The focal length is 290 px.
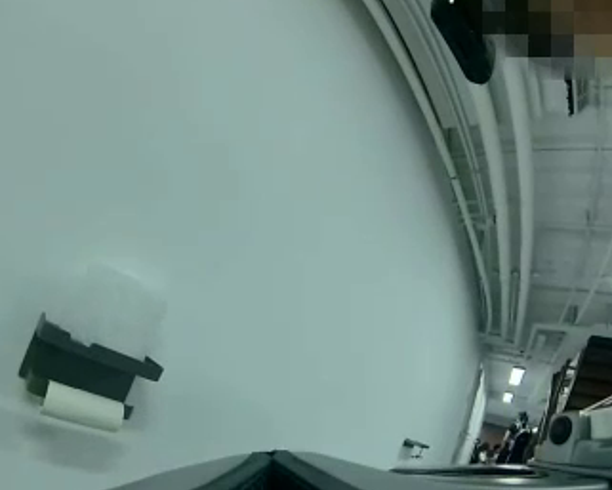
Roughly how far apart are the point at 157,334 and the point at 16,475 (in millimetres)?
314

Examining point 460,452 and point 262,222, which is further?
point 460,452

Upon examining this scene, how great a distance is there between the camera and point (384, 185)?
1.08 m

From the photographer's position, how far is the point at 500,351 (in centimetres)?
377.1

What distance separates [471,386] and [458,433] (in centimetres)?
67.2

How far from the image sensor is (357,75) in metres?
1.00

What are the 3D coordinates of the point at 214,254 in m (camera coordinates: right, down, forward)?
(-0.165, 0.014, 0.508)

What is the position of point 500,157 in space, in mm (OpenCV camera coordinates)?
(980, -478, 1387)

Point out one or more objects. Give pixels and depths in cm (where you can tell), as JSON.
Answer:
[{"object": "old roll", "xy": [82, 405], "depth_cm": 23.7}, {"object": "holder", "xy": [90, 359]}]

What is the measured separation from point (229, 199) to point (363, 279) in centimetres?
54.1

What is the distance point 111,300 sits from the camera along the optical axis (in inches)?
13.90

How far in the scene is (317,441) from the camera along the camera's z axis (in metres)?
0.72

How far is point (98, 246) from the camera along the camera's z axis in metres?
0.35

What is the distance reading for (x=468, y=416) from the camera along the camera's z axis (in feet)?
11.00

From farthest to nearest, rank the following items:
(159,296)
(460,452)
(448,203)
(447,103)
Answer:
(460,452)
(448,203)
(447,103)
(159,296)

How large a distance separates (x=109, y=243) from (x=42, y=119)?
204mm

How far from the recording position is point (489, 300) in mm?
2526

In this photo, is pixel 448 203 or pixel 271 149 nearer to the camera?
pixel 271 149
